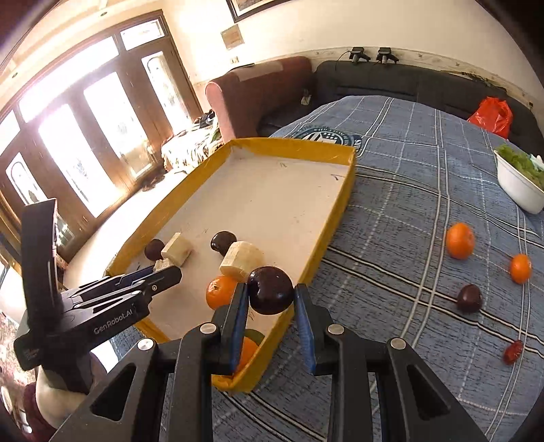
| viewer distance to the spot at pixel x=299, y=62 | 127.7 centimeters |
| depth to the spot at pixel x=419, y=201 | 21.3 centimeters |
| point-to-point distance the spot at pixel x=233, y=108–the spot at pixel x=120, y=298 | 132.9 centimeters |
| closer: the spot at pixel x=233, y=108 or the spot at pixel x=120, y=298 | The spot at pixel x=120, y=298 |
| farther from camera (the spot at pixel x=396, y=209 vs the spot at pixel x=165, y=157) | The spot at pixel x=165, y=157 |
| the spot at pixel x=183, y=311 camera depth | 19.4 centimeters |
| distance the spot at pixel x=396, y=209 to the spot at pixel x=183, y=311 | 26.8 centimeters |
